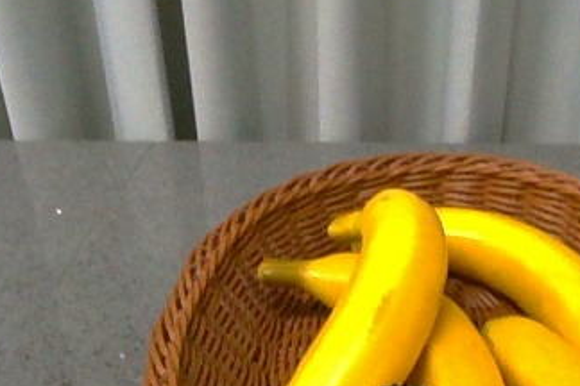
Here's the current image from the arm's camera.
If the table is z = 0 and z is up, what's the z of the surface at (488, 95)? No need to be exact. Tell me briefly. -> It's 0.03 m up.
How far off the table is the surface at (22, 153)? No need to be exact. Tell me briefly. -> Its height is 0.00 m.
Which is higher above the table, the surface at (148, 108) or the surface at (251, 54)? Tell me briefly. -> The surface at (251, 54) is higher.
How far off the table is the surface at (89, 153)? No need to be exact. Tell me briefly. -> Its height is 0.00 m.
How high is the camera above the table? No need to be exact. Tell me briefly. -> It's 0.26 m up.
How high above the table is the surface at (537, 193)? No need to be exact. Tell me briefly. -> It's 0.06 m up.
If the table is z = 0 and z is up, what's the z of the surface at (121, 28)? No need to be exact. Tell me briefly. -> Its height is 0.10 m.
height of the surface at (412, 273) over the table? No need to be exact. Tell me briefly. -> Its height is 0.08 m.
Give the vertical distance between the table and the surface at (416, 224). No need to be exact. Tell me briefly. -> Its height is 0.09 m.
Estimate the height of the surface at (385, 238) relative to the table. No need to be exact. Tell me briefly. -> It's 0.08 m up.
